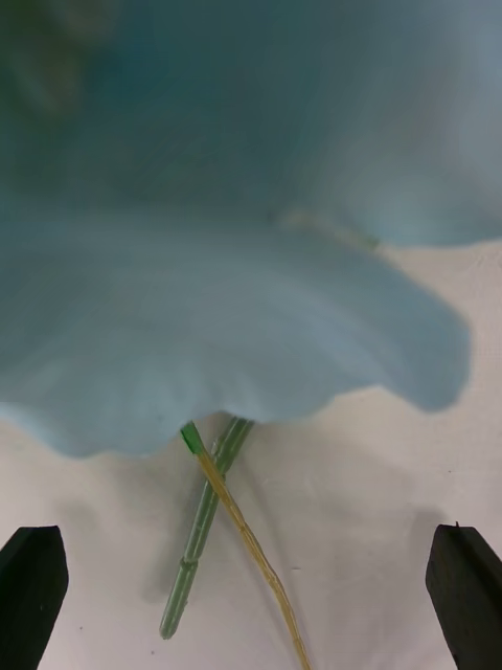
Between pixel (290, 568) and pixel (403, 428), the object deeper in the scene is pixel (290, 568).
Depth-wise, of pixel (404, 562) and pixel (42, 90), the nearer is pixel (42, 90).
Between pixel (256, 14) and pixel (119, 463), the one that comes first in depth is pixel (256, 14).
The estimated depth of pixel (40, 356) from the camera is 9.8 cm.
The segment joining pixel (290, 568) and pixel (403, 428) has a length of 5.8 cm.
